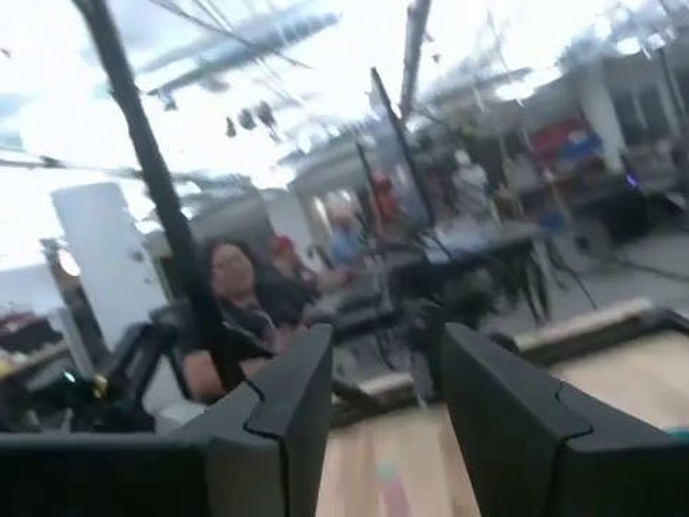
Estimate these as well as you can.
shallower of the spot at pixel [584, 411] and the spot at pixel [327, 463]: the spot at pixel [584, 411]
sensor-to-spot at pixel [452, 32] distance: 4.266 metres
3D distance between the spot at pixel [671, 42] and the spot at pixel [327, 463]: 5.090 metres
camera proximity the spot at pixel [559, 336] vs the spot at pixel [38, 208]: the spot at pixel [559, 336]
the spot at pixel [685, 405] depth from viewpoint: 0.549 metres
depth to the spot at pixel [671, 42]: 4.174 metres
